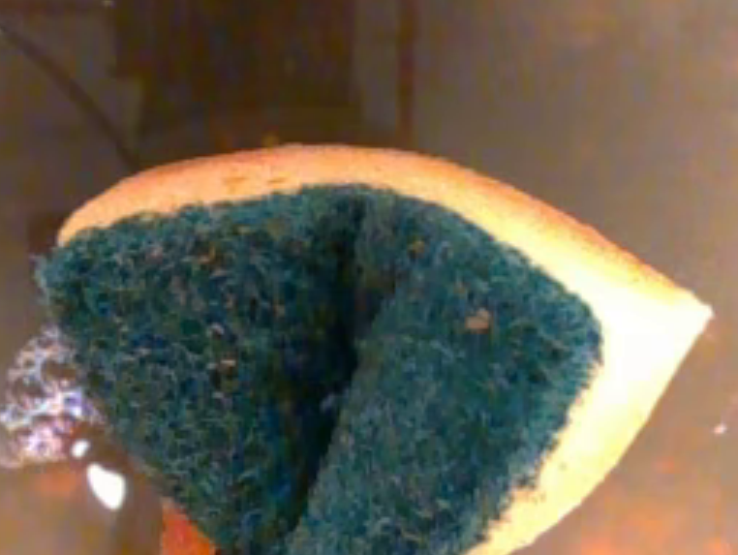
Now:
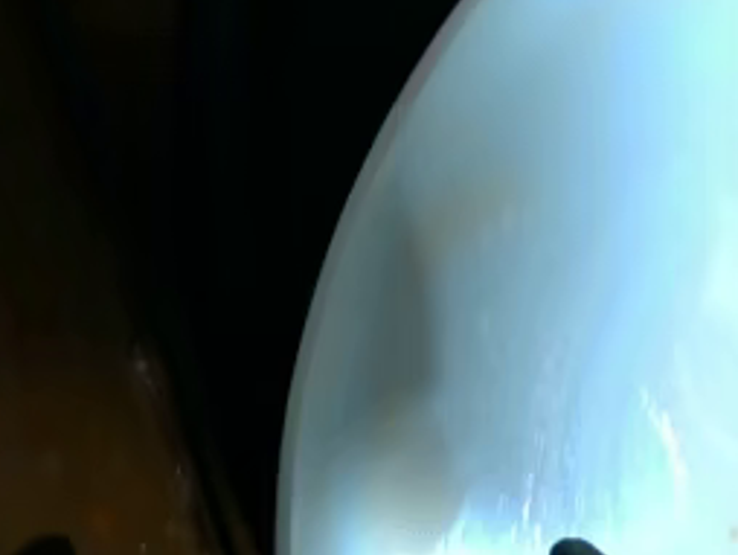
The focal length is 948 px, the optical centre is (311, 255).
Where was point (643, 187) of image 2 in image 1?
out of view
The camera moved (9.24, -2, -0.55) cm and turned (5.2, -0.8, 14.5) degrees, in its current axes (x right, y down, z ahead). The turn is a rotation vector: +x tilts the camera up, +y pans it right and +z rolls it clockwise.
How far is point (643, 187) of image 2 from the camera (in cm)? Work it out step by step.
Match in image 1: out of view, so can't triangulate
Estimated depth ≈ 12.4 cm
